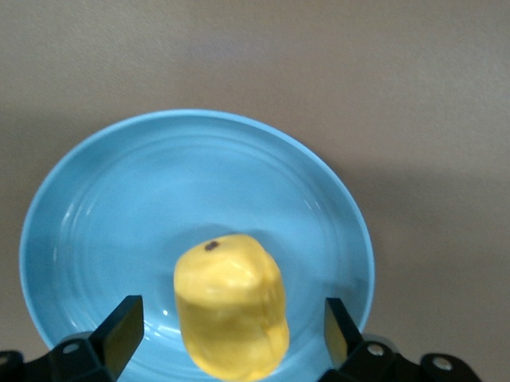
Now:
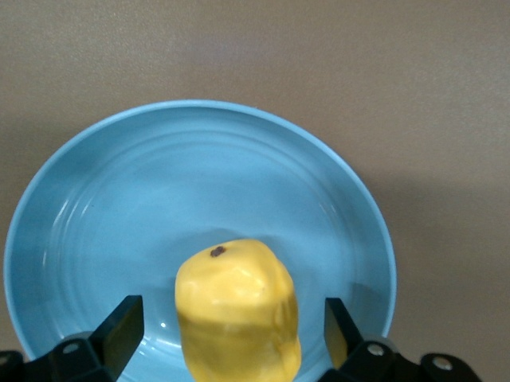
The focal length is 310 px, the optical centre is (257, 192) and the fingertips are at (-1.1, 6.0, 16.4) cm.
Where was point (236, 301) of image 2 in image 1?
[228, 290]
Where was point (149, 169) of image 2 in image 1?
[149, 170]
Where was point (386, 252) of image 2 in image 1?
[366, 245]
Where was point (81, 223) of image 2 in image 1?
[88, 220]
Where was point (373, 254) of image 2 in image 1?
[354, 247]
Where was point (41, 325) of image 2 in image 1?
[52, 310]
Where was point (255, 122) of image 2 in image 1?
[245, 128]
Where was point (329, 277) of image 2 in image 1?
[315, 267]
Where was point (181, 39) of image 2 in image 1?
[175, 50]
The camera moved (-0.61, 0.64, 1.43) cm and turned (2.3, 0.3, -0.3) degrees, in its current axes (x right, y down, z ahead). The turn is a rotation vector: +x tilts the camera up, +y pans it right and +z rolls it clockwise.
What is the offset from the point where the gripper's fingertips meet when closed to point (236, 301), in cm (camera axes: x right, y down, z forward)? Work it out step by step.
In image 1: (228, 290)
Lens distortion: small
With the camera's turn undone = (228, 290) rotated by (-2.3, -0.3, 0.3) degrees = (225, 304)
Shift in x = 225 − 236 = -11 px
Pixels from centre = 225 − 257 = -32 px
Depth = (focal length × move right − pixels from centre × move ahead) / shift = (310 × (-0.61) − (-32) × 1.43) / (-11) = (-189.1 − (-45.76)) / (-11) = -143.34 / (-11) = 13.0 cm
Right of the camera = (x − centre x) × depth / focal length = (236 − 257) × 13.0 / 310 = -0.9 cm
Down from the camera = (y − centre y) × depth / focal length = (301 − 192) × 13.0 / 310 = 4.6 cm
Offset = (right, down, depth) − fingertips = (-0.9, 4.6, 13.0) − (-1.1, 6.0, 16.4) = (0.2, -1.4, -3.4) cm
Between the fingers? maybe
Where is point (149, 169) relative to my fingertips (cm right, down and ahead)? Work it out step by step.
In image 1: (149, 170)
Lens distortion: small
With the camera's turn undone = (149, 170) rotated by (-2.3, -0.3, 0.3) degrees = (147, 182)
Shift in y = 182 − 169 = 13 px
Pixels from centre = 182 − 192 = -10 px
Depth = (focal length × move down − pixels from centre × move ahead) / shift = (310 × 0.64 − (-10) × 1.43) / 13 = (198.4 − (-14.3)) / 13 = 212.7 / 13 = 16.4 cm
Right of the camera = (x − centre x) × depth / focal length = (149 − 257) × 16.4 / 310 = -5.7 cm
Down from the camera = (y − centre y) × depth / focal length = (169 − 192) × 16.4 / 310 = -1.2 cm
Offset = (right, down, depth) − fingertips = (-5.7, -1.2, 16.4) − (-1.1, 6.0, 16.4) = (-4.6, -7.2, 0.0) cm
Between the fingers? no
